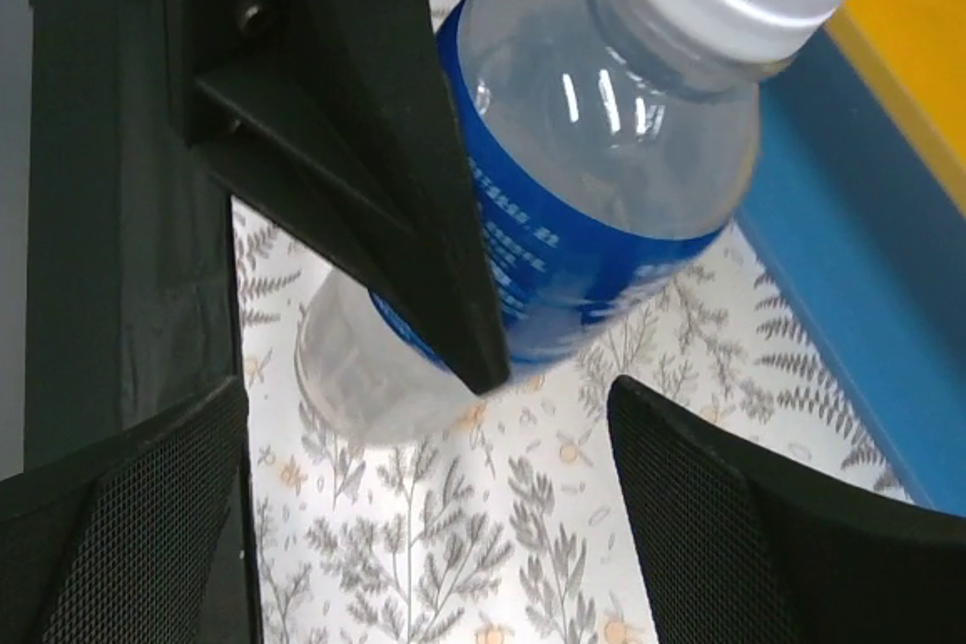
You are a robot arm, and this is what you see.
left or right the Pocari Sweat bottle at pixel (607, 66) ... right
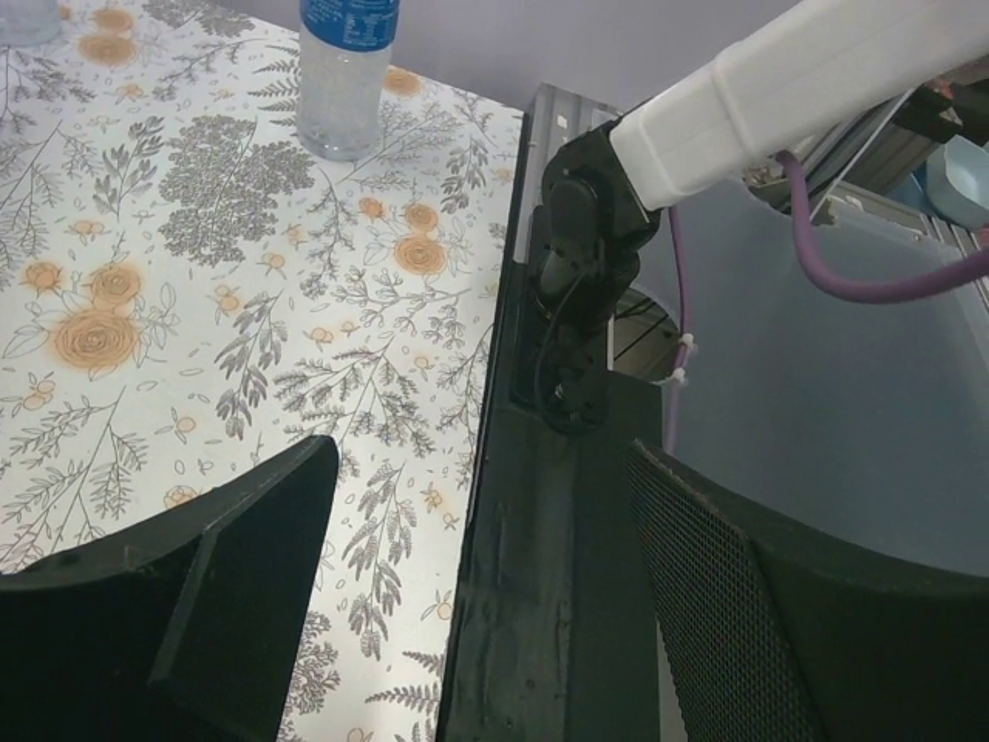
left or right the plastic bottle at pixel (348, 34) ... left
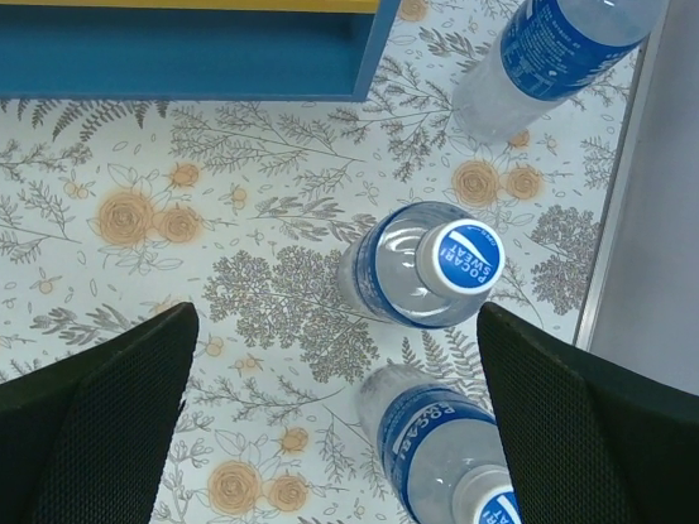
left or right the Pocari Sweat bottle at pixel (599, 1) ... right
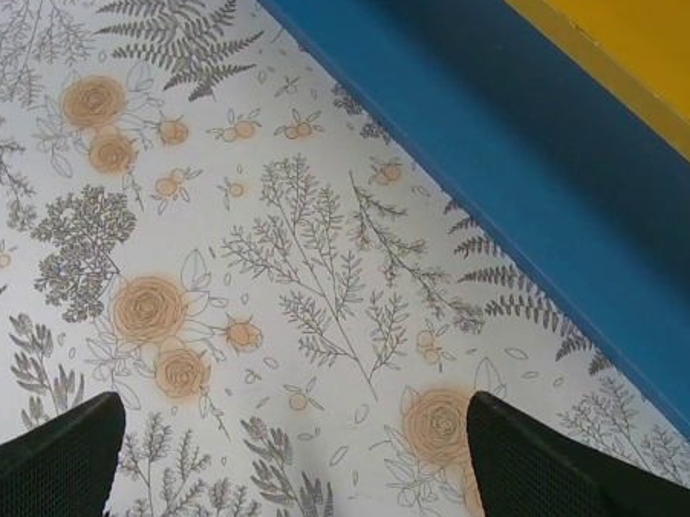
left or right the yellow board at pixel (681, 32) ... right
